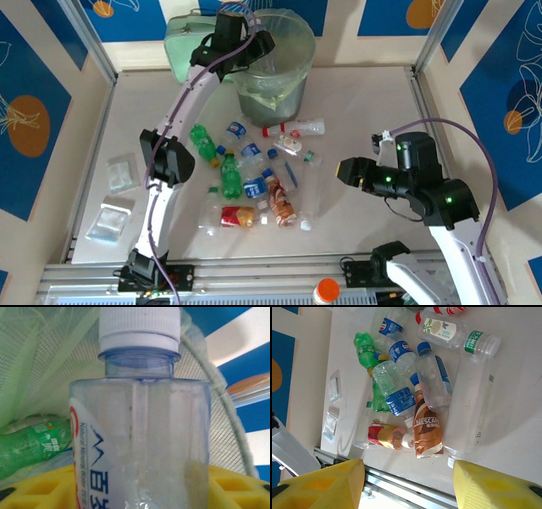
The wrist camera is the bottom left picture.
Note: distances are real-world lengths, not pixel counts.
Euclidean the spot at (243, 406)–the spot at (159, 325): 669 mm
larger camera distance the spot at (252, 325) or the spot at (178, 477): The spot at (252, 325)
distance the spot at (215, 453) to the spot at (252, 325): 245 mm
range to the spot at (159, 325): 63 mm
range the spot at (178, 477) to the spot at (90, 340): 131 mm
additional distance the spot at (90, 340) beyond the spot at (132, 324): 83 mm
